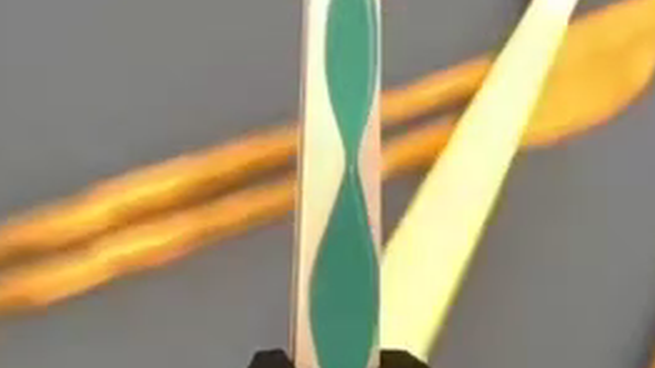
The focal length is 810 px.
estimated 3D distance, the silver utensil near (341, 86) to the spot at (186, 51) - 0.127 m
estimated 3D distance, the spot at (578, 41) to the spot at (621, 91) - 0.017 m
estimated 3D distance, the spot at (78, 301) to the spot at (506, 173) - 0.113 m
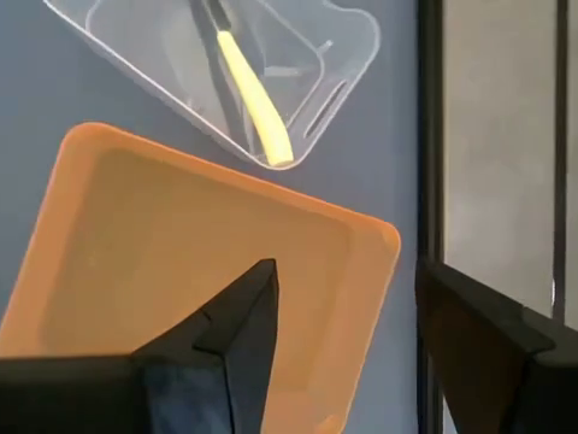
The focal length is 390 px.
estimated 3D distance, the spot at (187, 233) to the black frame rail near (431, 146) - 0.249 m
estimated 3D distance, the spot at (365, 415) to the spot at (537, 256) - 1.308 m
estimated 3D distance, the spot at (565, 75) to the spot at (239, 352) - 1.750 m
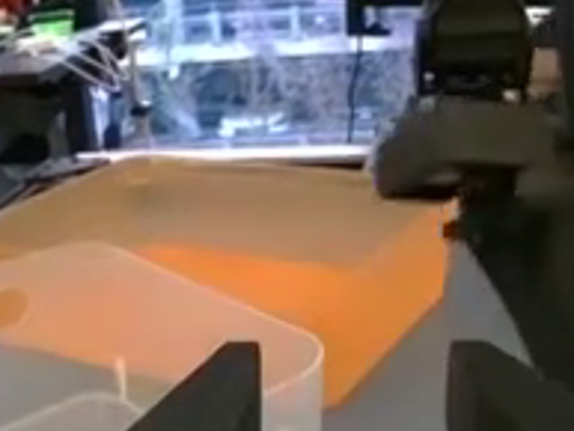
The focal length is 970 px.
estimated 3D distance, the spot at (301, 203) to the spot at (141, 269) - 0.203 m
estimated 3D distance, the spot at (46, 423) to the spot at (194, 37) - 3.164 m
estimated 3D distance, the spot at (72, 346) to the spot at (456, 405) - 0.420 m
